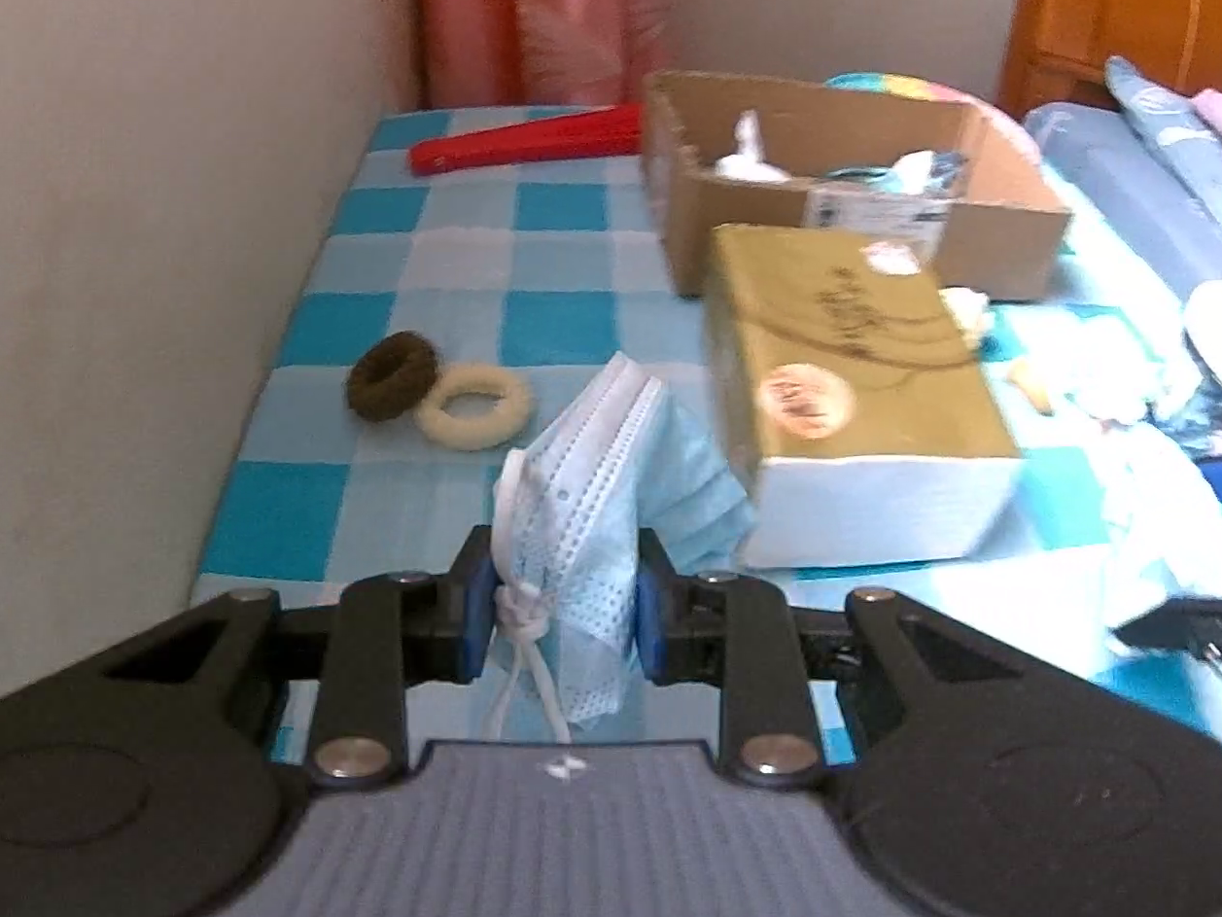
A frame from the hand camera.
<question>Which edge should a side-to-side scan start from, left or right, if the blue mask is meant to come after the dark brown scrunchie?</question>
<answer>left</answer>
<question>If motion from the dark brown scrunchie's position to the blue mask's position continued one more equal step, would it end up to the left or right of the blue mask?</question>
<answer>right</answer>
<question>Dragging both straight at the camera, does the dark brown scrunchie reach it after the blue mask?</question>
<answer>yes</answer>
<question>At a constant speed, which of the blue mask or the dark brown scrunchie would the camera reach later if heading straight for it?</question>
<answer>the dark brown scrunchie</answer>
